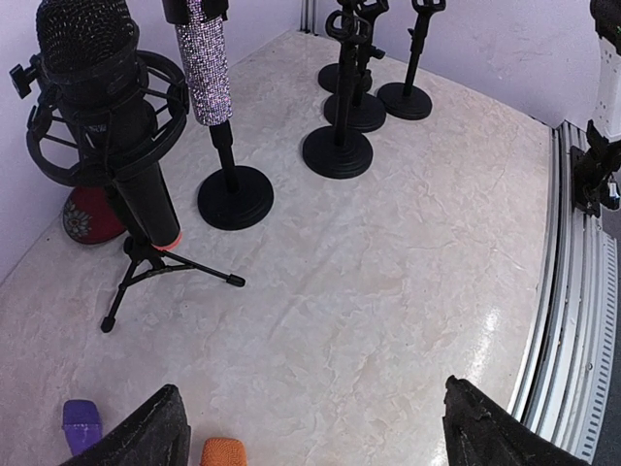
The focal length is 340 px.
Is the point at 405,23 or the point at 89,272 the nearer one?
the point at 89,272

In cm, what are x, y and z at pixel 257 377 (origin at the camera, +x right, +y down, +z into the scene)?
(-5.9, 15.8, 35.2)

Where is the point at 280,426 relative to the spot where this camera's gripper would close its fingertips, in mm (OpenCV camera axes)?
(-34, 153, 229)

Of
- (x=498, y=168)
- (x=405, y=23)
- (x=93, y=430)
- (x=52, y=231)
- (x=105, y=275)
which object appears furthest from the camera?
(x=405, y=23)

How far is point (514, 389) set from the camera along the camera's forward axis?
34.2 cm

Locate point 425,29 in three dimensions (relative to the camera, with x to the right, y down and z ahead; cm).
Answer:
(19.5, -34.9, 49.4)

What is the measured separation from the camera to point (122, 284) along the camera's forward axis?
0.356 metres

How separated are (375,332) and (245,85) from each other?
1.754 ft

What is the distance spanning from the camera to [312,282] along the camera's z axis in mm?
418

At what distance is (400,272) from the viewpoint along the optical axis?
42.9 cm

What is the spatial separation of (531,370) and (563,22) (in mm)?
703

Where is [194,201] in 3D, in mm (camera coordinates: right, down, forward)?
(-171, -47, 481)

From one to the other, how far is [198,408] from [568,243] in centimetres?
59.6

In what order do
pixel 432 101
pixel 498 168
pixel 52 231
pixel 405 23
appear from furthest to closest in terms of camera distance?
1. pixel 405 23
2. pixel 432 101
3. pixel 498 168
4. pixel 52 231

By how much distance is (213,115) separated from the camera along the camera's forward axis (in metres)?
0.293

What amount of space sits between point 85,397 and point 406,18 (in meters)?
0.968

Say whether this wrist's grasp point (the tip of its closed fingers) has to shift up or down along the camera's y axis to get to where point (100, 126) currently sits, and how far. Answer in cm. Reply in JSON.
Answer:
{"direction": "up", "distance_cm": 10.2}

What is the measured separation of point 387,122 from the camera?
0.595 m

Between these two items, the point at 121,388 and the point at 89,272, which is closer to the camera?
the point at 121,388

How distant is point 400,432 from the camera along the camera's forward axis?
0.320m

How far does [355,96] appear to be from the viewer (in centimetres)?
57.5

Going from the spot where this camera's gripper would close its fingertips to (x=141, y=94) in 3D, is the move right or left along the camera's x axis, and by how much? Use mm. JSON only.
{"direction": "left", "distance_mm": 88}

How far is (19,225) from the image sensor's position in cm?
39.3

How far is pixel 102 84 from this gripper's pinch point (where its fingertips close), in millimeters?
154

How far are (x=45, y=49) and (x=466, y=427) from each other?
0.679ft

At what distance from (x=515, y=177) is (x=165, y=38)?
0.670 metres
